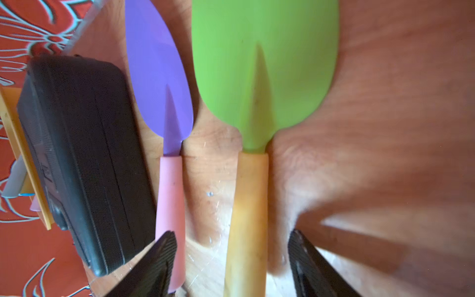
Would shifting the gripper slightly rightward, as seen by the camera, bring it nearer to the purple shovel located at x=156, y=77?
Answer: no
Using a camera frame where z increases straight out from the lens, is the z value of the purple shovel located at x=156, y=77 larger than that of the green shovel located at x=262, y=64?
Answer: yes
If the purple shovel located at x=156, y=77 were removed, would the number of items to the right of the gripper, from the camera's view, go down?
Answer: no
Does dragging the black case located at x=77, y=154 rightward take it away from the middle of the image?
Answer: no
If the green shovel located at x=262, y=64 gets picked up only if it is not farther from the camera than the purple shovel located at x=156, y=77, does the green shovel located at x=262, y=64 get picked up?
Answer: yes
